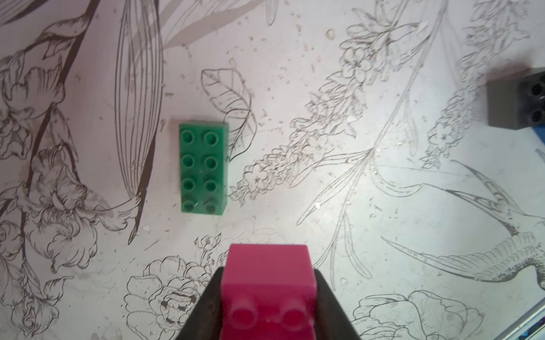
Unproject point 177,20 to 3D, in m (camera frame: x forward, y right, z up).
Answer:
(0.149, -0.066, 0.098)

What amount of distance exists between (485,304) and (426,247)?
8.3 centimetres

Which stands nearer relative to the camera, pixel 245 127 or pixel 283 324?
pixel 283 324

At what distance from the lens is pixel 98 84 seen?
0.532 feet

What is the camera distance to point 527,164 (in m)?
0.178

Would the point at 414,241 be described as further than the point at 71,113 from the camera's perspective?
Yes

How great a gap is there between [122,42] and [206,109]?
7.3 centimetres

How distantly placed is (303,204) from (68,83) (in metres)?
0.200

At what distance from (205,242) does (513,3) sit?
0.279 meters

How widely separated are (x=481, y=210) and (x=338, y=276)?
0.420ft

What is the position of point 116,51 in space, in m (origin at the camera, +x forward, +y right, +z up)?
(0.155, -0.112, 0.081)

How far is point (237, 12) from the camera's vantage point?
0.148 meters

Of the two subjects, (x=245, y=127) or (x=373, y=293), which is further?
(x=373, y=293)

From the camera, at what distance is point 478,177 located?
0.181 m

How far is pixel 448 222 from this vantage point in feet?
0.633

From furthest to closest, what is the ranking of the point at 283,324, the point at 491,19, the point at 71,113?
the point at 71,113, the point at 491,19, the point at 283,324

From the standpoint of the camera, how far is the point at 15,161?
18.1 centimetres

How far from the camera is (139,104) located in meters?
0.166

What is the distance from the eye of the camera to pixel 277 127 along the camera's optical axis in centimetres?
17.1

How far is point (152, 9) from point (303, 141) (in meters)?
0.138

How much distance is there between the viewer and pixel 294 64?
15.7 cm

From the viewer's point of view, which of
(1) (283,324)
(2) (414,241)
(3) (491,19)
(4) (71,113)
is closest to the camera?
(1) (283,324)

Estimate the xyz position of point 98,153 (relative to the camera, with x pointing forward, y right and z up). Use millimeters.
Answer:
(178, -140, 13)
